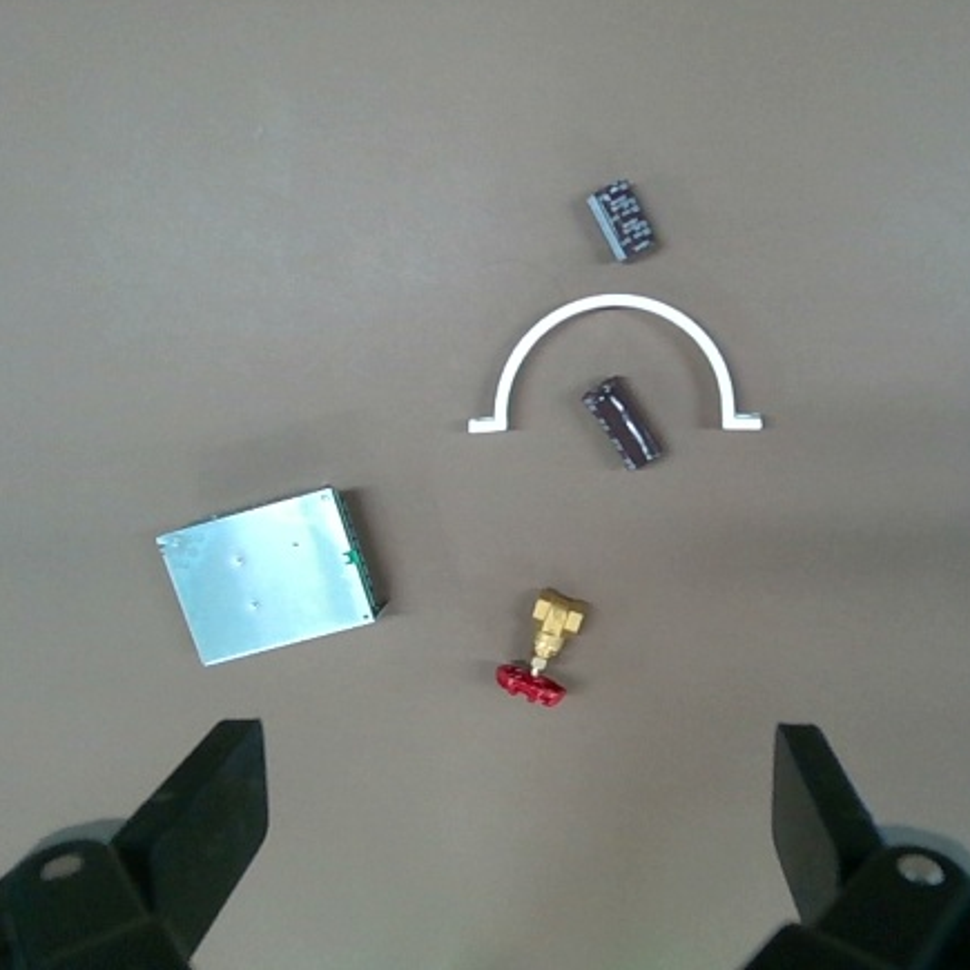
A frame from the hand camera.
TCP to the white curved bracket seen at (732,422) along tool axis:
42.4 cm
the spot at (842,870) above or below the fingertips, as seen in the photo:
below
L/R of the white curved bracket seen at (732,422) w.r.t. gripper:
right
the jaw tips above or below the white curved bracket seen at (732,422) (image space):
below
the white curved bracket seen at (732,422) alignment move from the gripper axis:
right: 11.7 cm, up: 4.0 cm
